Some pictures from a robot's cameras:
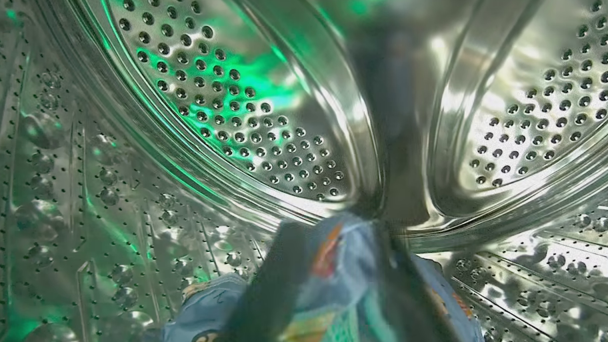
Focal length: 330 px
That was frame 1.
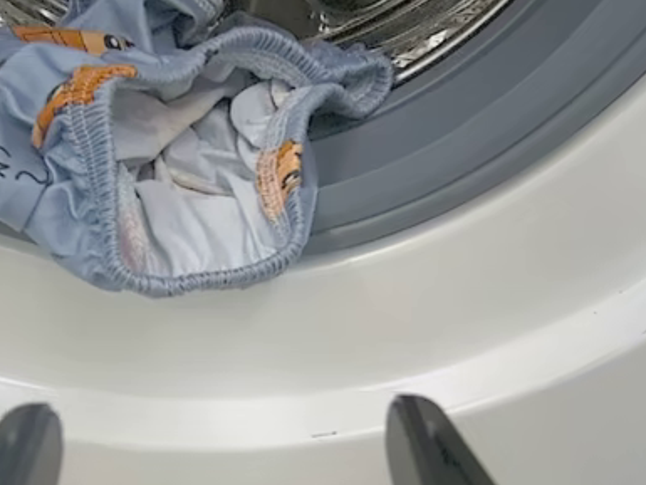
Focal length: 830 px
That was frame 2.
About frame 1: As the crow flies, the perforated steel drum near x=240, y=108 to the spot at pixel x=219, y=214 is 10.9cm.
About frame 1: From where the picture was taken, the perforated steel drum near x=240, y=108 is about 31.8cm away.
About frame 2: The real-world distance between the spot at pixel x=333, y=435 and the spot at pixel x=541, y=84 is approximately 15.9cm.
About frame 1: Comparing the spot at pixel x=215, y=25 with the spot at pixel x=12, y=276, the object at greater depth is the spot at pixel x=215, y=25.
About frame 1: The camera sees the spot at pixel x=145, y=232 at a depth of 29.2cm.
